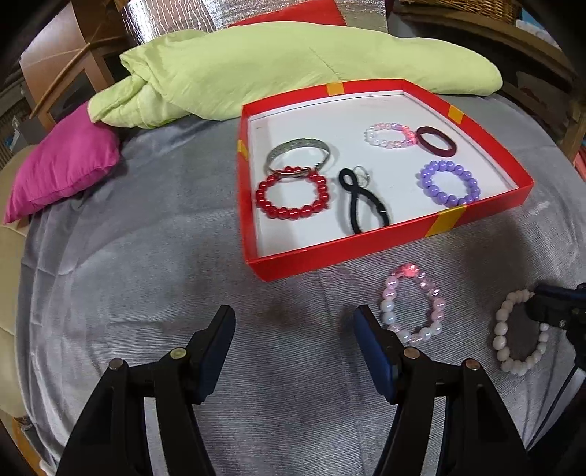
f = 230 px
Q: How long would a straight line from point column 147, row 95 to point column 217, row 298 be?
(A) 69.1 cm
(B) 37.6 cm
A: (B)
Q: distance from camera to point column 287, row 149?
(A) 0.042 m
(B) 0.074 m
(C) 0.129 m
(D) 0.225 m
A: (D)
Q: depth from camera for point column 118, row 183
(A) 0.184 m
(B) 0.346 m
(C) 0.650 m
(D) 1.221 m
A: (B)
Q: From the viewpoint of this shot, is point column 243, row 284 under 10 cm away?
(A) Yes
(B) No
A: (B)
